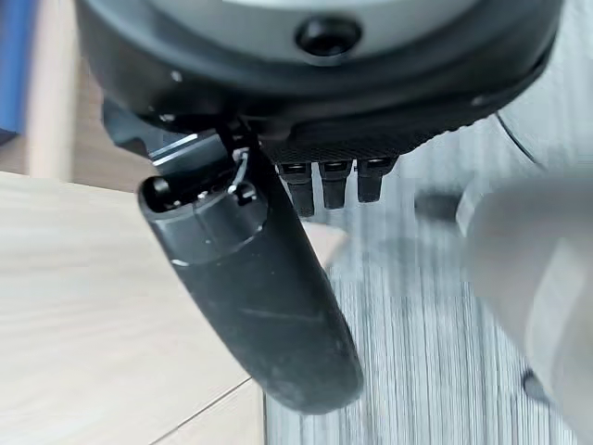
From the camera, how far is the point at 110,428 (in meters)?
0.33

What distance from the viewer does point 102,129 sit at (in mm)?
329

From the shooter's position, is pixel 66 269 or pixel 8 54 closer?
pixel 66 269

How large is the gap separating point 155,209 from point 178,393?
1.472ft

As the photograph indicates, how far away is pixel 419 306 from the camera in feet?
1.90

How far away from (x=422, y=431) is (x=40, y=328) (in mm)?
683

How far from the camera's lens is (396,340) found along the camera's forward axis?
23.71 inches

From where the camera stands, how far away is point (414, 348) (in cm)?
58.6

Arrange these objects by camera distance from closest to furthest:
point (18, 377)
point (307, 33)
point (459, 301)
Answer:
point (307, 33) → point (18, 377) → point (459, 301)

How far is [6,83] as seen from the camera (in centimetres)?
37.7

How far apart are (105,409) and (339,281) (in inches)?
18.50

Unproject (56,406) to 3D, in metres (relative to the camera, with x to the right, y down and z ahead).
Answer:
(-0.248, 0.183, 0.286)

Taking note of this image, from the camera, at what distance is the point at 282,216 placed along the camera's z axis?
0.06 meters

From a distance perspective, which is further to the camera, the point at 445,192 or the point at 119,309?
the point at 445,192

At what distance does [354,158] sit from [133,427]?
17.42 inches

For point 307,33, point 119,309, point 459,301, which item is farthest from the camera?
point 459,301

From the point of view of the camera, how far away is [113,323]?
325 mm

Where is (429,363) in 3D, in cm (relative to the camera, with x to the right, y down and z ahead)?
(27.6, 27.4, 57.6)

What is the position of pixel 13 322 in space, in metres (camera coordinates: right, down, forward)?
(-0.261, 0.085, 0.255)

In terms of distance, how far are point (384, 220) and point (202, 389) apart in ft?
1.54

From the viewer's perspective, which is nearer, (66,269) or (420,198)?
(66,269)

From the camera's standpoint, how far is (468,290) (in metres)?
0.53

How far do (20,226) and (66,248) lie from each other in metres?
0.04
